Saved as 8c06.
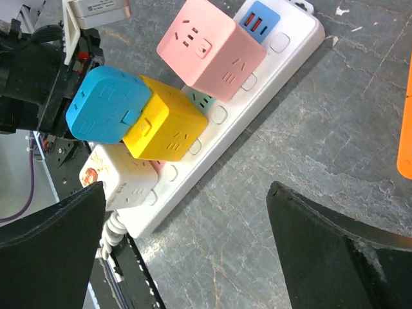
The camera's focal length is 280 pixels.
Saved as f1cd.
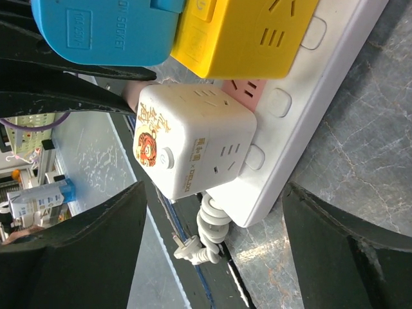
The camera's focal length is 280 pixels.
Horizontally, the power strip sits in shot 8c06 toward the right.
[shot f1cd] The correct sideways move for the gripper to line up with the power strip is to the right.
